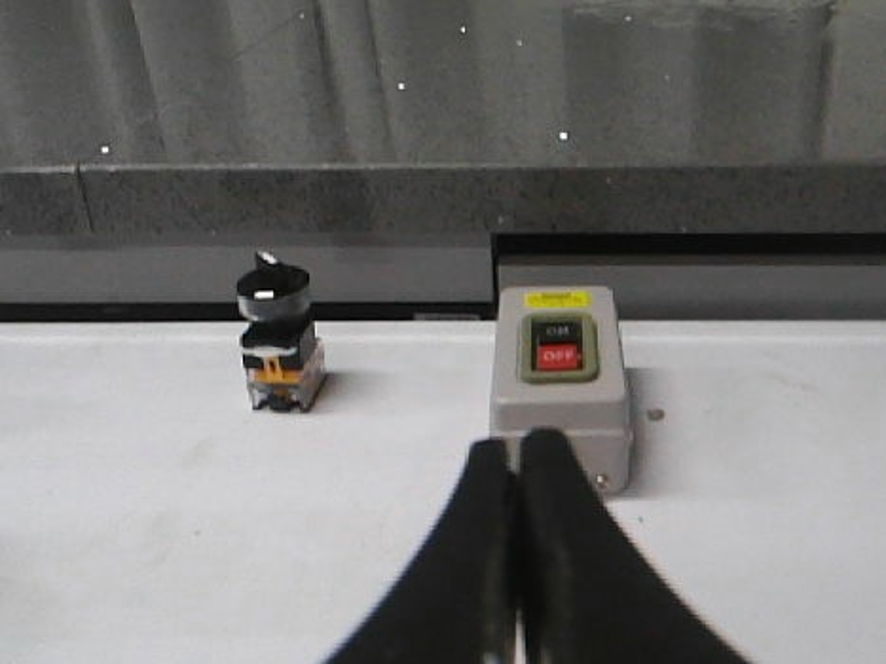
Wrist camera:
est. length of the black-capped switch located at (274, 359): 3 in
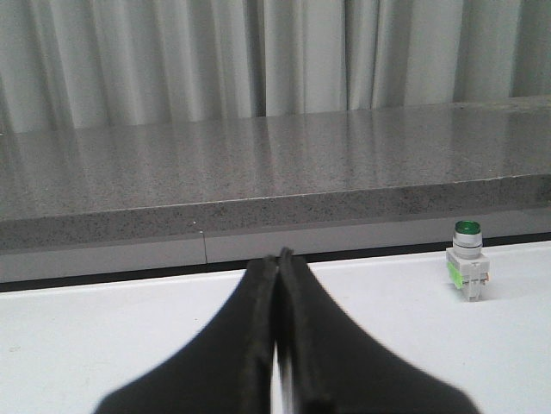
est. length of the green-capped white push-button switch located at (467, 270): 3 in
